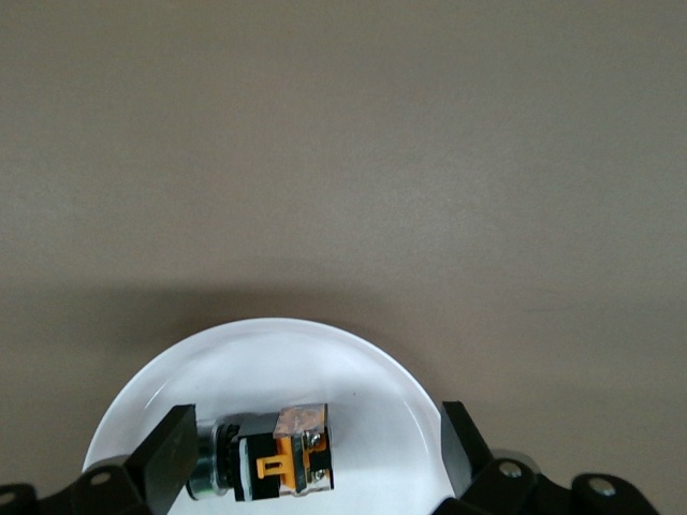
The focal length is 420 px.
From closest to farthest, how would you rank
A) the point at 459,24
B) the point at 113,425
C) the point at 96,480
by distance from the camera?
the point at 96,480, the point at 113,425, the point at 459,24

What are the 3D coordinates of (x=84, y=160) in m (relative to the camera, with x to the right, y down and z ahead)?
(-0.135, -0.051, 0.212)

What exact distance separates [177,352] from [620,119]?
26.6 cm

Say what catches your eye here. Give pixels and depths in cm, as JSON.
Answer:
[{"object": "orange switch", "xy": [273, 455], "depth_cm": 18.6}, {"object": "pale pink plate", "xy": [322, 364], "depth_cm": 21.3}]

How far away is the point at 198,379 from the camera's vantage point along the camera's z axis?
0.212 metres

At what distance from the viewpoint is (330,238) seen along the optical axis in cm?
22.0

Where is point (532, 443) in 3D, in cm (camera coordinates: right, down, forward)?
(10.3, 10.1, 22.6)

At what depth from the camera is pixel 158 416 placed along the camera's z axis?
21.2 centimetres

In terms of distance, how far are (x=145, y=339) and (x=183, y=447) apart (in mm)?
95

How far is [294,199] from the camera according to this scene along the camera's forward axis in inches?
8.60

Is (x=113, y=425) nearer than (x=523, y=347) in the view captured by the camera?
Yes

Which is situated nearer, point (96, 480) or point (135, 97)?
point (96, 480)

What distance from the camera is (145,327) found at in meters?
0.215

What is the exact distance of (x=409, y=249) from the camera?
0.222m

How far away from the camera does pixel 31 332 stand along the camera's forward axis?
211 millimetres

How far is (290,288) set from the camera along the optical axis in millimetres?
219

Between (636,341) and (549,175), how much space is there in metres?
0.105

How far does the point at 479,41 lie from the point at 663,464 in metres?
0.256
